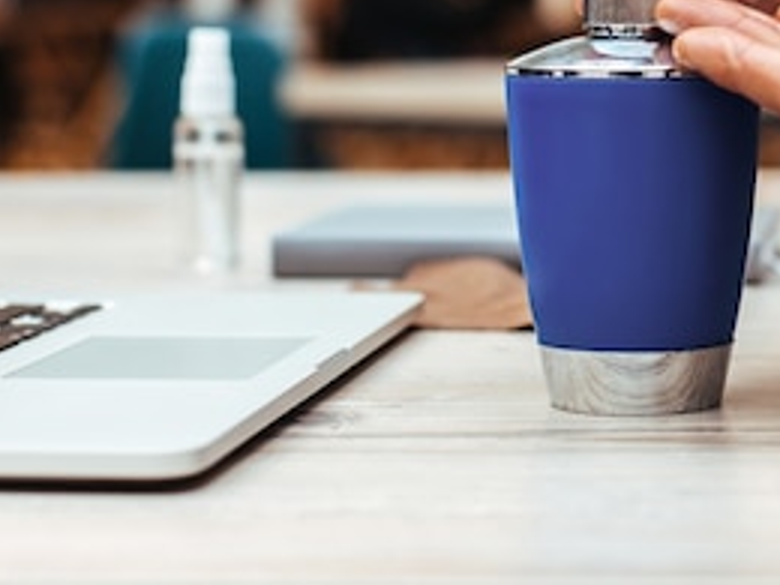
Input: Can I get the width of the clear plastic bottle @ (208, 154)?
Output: It's about 31 mm across.
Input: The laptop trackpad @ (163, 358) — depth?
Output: I'd estimate 1055 mm.
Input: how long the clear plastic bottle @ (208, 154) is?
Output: Probably 112 mm.
